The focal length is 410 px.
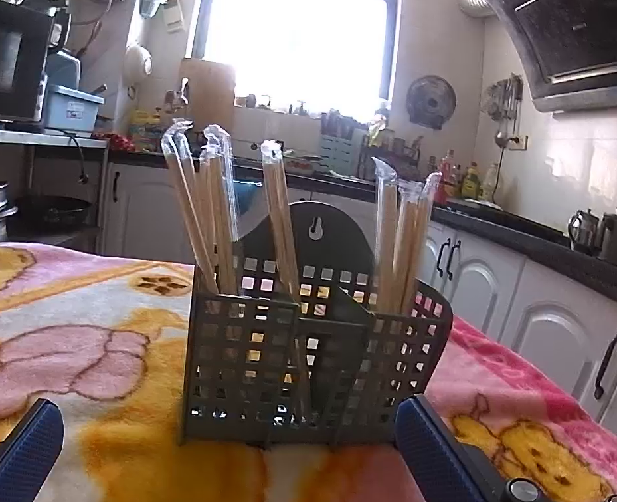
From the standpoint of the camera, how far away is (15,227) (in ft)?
3.644

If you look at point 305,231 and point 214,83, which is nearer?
point 305,231

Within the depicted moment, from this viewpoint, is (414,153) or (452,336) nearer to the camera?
(452,336)

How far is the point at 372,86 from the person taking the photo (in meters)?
2.216

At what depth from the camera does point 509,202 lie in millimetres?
1817

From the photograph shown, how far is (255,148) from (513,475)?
6.632 ft

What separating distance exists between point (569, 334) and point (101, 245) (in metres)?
1.644

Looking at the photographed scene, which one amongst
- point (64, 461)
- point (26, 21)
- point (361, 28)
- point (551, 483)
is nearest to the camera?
point (64, 461)

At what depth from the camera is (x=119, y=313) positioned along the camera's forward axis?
412mm

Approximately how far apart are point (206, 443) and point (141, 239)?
4.836ft

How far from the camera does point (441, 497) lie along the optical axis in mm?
81

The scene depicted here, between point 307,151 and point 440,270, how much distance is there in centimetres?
107.8

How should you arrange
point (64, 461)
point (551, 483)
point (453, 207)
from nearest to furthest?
1. point (64, 461)
2. point (551, 483)
3. point (453, 207)

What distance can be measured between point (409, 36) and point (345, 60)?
40.9cm

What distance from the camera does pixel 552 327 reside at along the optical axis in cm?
74.1

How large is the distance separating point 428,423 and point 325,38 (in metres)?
2.414

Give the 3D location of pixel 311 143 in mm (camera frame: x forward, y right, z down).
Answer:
(2123, 28, -563)

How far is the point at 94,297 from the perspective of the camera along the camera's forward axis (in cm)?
43.9

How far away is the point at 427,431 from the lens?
9.5cm

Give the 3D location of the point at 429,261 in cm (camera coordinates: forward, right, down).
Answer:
(142.2, 43.3, 3.0)

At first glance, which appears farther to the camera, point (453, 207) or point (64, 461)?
point (453, 207)

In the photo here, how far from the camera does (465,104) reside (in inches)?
84.66

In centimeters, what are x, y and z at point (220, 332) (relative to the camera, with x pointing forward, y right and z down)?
(23.0, -5.0, 4.7)
